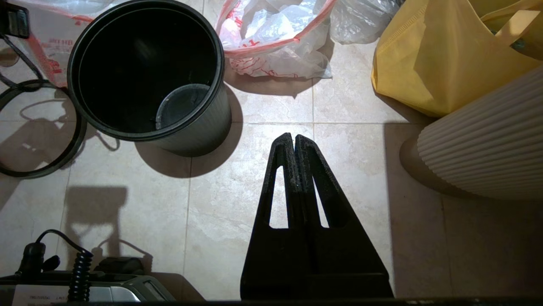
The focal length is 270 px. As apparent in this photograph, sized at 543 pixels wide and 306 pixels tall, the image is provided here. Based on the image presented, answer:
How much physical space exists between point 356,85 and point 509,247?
53.4cm

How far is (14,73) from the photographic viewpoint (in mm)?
742

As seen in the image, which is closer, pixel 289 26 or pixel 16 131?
pixel 289 26

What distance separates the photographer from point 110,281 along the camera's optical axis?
41.1 cm

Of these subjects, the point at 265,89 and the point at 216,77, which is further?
the point at 265,89

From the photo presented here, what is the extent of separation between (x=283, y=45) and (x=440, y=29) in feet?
0.959

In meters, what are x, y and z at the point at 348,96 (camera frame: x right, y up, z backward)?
(0.202, 0.151, -0.710)

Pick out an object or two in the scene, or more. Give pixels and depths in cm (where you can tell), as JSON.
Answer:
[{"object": "full trash bag", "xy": [275, 34], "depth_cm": 51.2}, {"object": "dark ring", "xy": [42, 169]}, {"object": "bin", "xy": [203, 102], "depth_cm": 43.6}]

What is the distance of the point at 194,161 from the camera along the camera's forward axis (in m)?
0.687

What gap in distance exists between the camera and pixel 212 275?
63.0 centimetres

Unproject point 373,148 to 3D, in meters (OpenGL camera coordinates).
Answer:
(0.258, 0.014, -0.683)

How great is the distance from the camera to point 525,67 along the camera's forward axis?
373 mm

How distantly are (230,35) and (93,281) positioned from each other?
52.6 cm

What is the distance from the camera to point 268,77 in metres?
0.724

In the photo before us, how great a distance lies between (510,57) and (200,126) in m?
0.486

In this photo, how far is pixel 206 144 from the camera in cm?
61.0

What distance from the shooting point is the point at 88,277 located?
385mm

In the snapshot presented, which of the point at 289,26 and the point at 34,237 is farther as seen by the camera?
the point at 34,237
